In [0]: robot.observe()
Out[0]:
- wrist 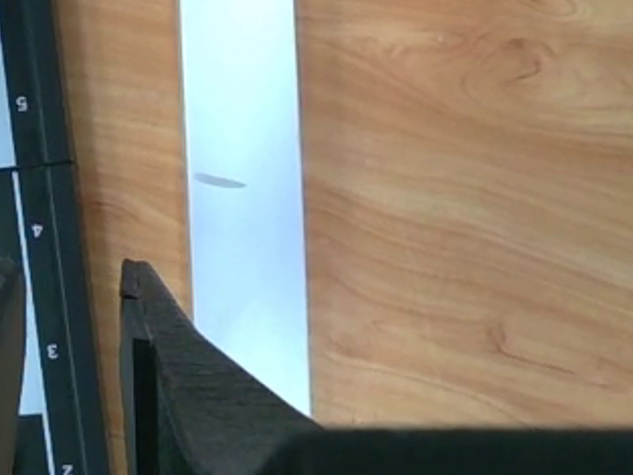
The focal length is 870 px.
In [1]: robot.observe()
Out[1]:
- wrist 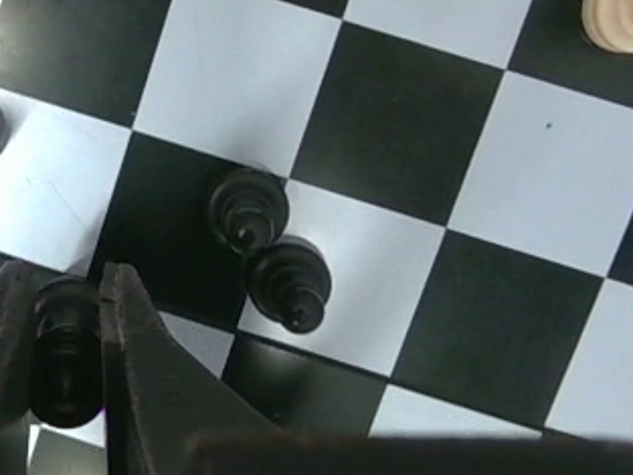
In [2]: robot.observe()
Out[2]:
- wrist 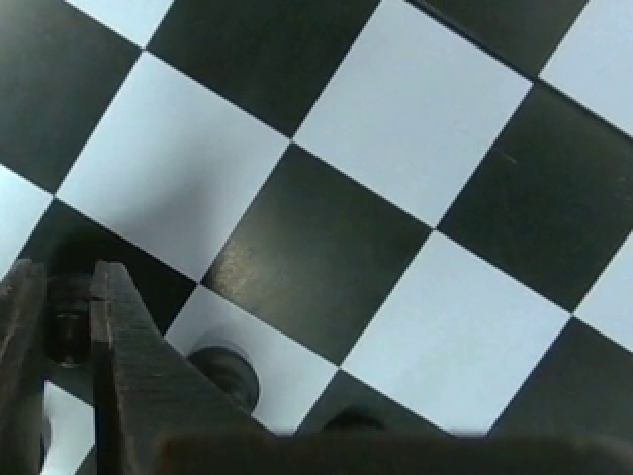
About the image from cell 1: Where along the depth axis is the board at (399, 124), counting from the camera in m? Approximately 0.172 m.
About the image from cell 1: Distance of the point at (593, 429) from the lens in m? Approximately 0.191 m.
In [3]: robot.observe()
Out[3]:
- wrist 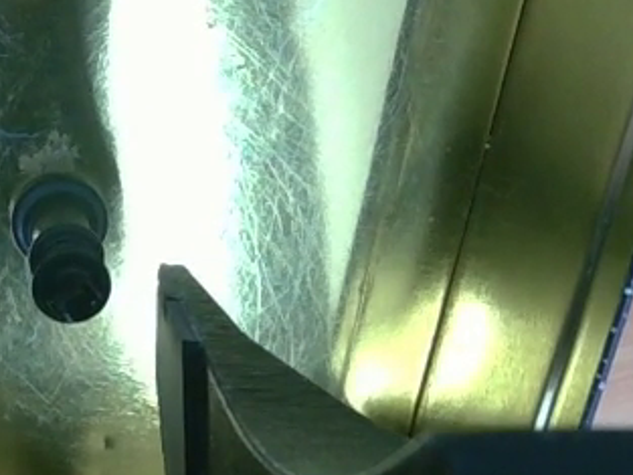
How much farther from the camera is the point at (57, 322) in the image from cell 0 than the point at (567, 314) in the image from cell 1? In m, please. 0.035 m.
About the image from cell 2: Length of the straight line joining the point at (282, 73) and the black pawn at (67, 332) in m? Approximately 0.060 m.
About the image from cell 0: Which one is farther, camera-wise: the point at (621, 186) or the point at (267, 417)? The point at (621, 186).
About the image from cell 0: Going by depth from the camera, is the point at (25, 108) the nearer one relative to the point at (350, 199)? Yes.
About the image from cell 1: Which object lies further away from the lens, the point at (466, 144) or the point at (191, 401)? The point at (466, 144).
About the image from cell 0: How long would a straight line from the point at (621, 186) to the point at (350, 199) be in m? Approximately 0.073 m.
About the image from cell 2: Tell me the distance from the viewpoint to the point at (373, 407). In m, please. Approximately 0.177 m.
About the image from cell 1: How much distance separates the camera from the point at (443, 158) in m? Approximately 0.175 m.
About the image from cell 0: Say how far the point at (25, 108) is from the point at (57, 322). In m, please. Approximately 0.056 m.
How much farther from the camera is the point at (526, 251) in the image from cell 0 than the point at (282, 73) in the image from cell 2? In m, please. 0.099 m.
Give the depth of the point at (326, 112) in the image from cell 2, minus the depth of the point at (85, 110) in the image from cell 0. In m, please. -0.071 m.
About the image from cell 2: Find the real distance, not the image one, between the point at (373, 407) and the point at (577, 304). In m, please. Approximately 0.043 m.
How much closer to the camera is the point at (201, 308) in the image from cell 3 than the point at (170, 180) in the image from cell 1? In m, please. 0.050 m.
